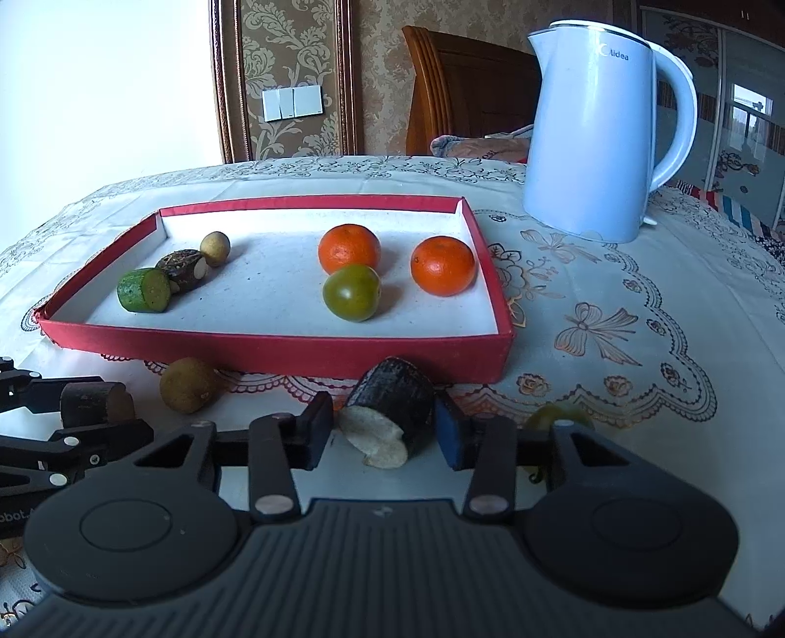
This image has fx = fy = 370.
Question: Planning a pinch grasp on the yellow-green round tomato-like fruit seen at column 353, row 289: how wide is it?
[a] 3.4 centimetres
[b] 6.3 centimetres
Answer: [a] 3.4 centimetres

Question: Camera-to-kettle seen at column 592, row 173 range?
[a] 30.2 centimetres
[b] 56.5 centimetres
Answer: [a] 30.2 centimetres

